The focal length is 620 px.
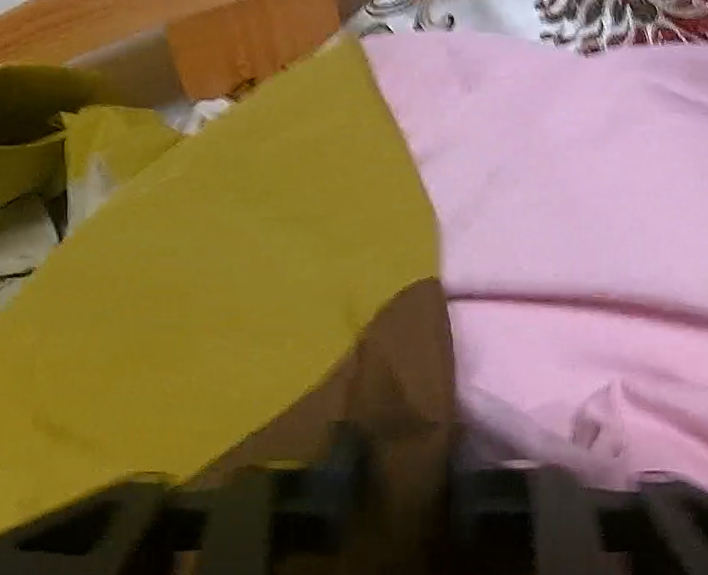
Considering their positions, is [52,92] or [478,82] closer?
[478,82]

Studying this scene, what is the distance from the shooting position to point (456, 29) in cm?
25.9

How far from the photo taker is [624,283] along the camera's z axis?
6.52 inches

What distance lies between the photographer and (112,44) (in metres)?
0.412

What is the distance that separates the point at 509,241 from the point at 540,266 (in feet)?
0.047

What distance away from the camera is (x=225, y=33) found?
0.394 m

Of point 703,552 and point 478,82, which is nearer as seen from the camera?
point 703,552

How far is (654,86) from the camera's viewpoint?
0.189 m

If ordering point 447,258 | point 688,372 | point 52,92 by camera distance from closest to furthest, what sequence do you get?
point 688,372, point 447,258, point 52,92

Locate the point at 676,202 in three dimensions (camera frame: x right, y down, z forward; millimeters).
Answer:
(98, -26, 170)

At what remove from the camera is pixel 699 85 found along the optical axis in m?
0.184

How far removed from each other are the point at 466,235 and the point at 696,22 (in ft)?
0.432

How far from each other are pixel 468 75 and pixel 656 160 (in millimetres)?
82

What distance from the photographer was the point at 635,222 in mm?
172

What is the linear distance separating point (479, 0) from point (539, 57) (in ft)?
0.216

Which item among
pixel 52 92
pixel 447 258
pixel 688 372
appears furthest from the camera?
pixel 52 92

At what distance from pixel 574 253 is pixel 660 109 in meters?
0.063

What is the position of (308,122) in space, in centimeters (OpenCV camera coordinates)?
(-1.7, -6.1, 22.5)

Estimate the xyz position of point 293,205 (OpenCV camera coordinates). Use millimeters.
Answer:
(-20, -27, 202)

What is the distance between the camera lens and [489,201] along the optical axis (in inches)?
7.83

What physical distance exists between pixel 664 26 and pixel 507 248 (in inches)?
4.62

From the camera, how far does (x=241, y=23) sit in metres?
0.391

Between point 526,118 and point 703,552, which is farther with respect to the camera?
point 526,118
